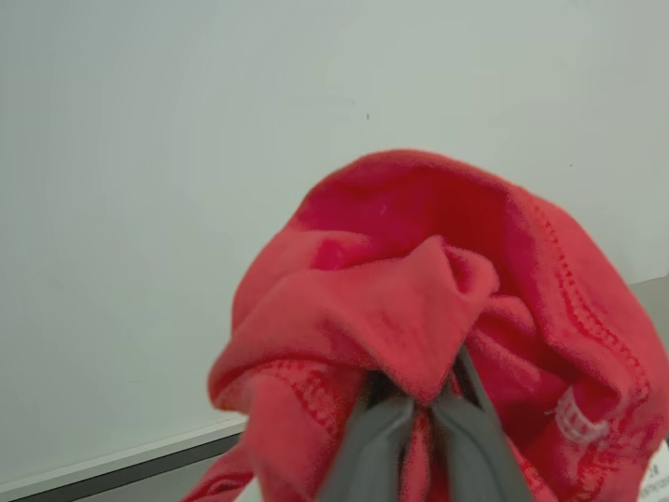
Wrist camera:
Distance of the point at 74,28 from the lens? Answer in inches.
20.7
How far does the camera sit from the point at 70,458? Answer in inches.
27.0
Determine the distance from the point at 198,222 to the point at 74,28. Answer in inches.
9.6
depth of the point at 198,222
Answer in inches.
25.8
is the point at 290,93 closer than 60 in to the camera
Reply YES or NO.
YES
